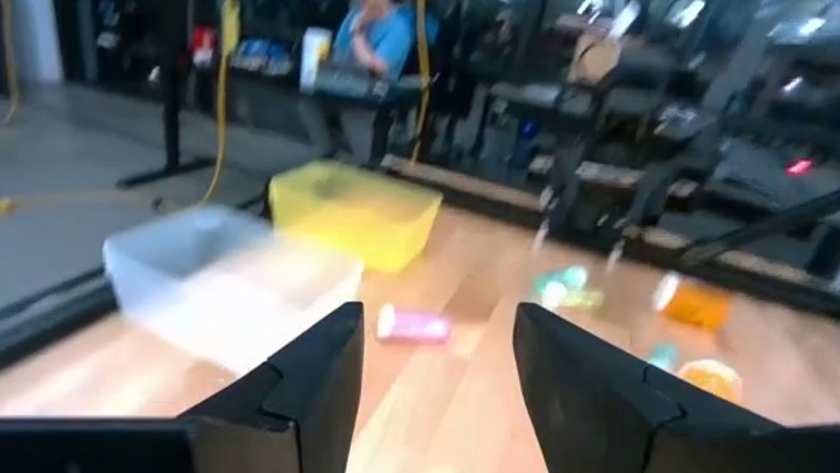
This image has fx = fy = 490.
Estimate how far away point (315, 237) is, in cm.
57.8
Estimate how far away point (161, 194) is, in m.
3.052
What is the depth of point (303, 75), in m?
2.183
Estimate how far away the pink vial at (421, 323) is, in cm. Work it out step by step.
Actual size ≈ 6.8 cm
Opposite edges: (378, 321), (450, 325)
Size in pixels = √((450 - 378)² + (325 - 321)²) = 72 px
Distance from the camera = focal length · actual size / size in pixels = 490 · 6.8 / 72 = 46.3 cm
